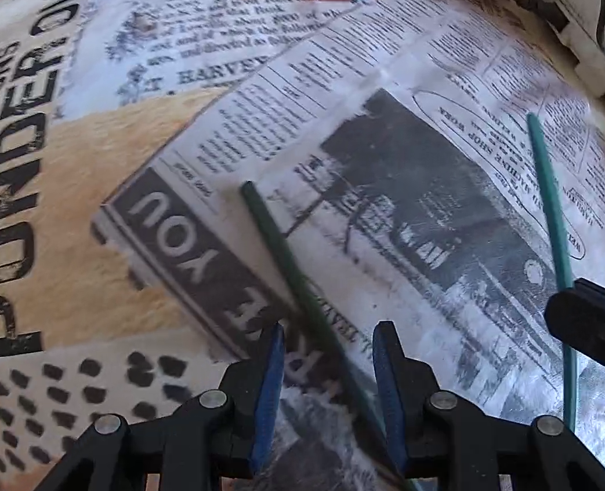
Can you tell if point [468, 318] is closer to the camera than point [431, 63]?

Yes

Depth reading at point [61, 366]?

11.4 centimeters

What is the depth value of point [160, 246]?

13.4 centimeters

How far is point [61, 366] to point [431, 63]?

24.7 centimeters

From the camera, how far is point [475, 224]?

15.3 centimeters

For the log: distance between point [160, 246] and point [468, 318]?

13.2 centimeters

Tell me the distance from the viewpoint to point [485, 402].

12.9 centimeters

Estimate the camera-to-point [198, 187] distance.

14.2 centimeters

